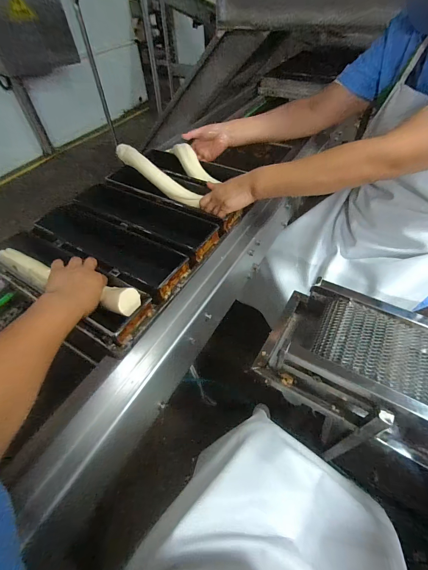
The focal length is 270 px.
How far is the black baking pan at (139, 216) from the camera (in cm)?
65.1
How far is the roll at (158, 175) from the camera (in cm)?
73.0
